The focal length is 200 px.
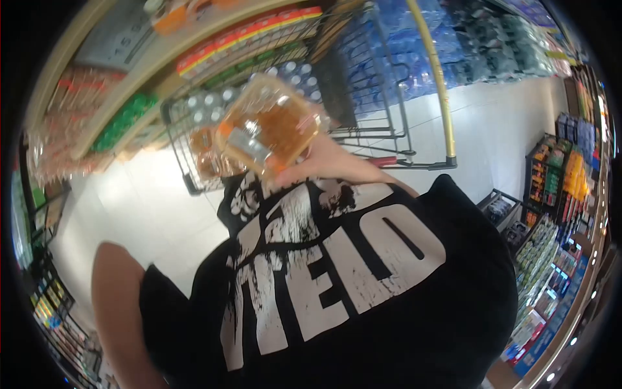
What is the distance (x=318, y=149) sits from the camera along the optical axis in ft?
0.80

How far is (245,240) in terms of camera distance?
25.1 cm

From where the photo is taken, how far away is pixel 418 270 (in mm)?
169

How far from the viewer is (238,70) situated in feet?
2.08

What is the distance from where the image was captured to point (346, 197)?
278mm

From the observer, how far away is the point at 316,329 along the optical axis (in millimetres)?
159

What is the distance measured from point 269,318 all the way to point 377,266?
12.3 cm

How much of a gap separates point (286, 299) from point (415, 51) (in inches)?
34.94

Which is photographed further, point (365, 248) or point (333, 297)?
point (365, 248)

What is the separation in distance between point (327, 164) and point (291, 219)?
84mm

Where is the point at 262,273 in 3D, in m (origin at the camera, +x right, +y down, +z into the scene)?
(-0.058, 0.074, 0.193)

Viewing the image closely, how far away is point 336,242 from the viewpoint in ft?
0.77

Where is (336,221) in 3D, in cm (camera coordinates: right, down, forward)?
(2.3, 2.3, 25.5)

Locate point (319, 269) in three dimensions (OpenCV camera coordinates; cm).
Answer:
(0.1, 7.6, 21.8)

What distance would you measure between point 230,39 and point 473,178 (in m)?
2.50

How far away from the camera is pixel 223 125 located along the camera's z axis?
180mm

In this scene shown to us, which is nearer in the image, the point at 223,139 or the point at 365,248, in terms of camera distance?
the point at 223,139

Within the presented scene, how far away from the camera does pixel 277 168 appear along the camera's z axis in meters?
0.22

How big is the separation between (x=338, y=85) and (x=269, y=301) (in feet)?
2.08

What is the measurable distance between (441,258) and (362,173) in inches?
6.14
